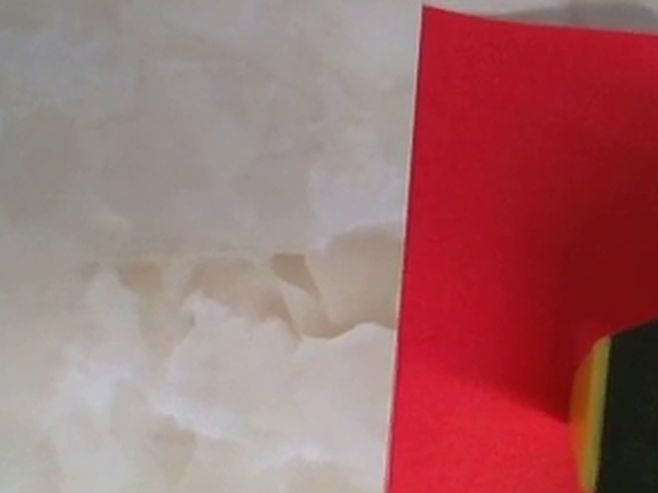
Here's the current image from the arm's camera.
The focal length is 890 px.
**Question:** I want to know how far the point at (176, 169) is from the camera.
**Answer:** 7.9 in

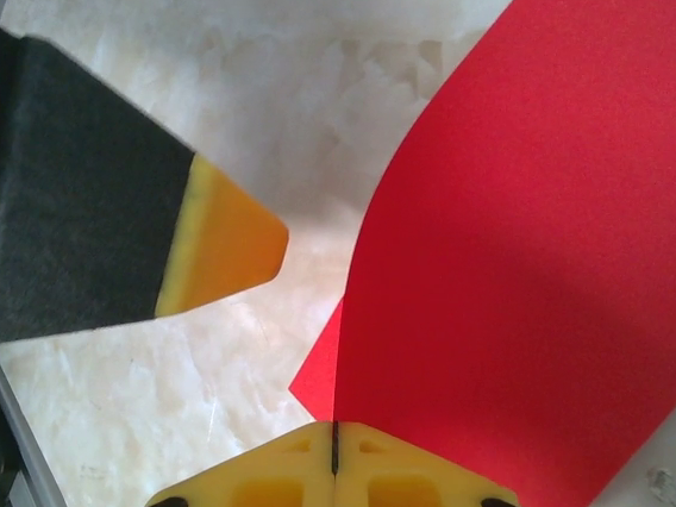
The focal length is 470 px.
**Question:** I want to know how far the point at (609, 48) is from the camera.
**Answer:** 5.0 in

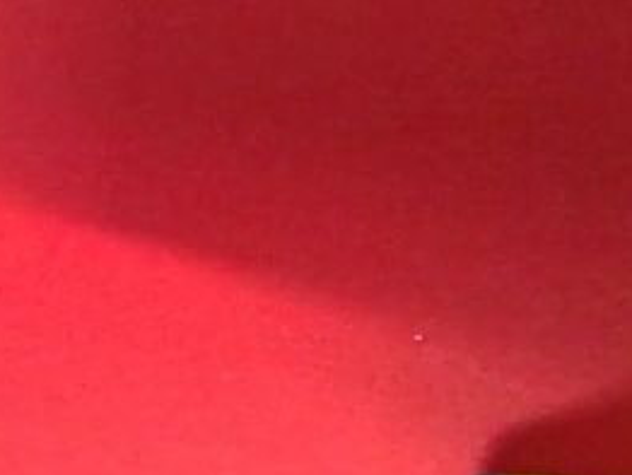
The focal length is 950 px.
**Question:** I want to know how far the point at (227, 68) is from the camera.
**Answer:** 3.9 in

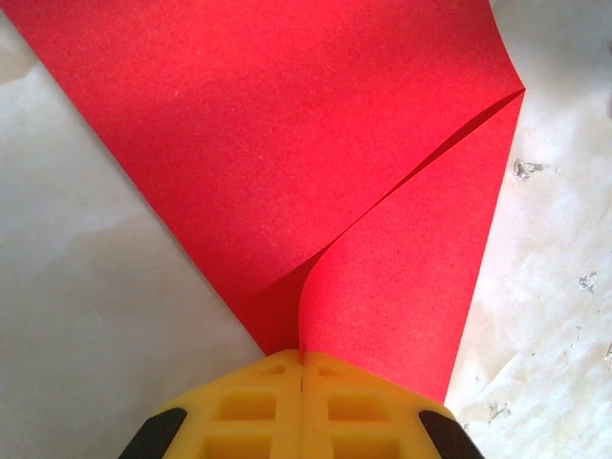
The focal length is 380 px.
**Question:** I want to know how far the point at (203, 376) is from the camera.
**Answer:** 3.4 in

